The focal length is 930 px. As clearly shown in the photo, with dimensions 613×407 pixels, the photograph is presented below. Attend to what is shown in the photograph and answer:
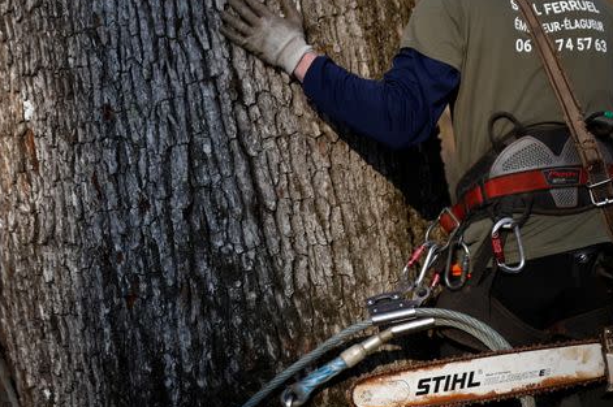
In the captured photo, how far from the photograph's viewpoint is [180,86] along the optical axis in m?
2.60

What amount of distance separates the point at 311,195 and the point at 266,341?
0.44m

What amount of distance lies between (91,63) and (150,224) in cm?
48

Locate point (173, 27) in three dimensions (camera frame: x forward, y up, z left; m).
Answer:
(2.58, 0.49, 0.37)

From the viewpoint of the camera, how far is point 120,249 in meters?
2.67

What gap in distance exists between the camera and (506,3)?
8.14ft

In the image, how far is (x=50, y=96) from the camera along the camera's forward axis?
8.82ft

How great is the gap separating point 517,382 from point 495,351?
0.35ft

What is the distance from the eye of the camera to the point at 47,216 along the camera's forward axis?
2762 millimetres

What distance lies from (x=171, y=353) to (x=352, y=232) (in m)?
0.62

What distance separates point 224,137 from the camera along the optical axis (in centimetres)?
262

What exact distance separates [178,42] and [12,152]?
2.12ft

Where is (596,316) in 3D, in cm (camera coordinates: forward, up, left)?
(249, -31, -79)

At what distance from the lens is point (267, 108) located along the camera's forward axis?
2.63 meters

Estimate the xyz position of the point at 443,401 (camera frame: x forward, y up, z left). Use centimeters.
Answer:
(238, -51, -35)

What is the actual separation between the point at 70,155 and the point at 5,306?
1.97ft

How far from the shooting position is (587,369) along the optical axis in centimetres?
242

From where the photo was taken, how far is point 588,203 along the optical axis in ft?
8.19
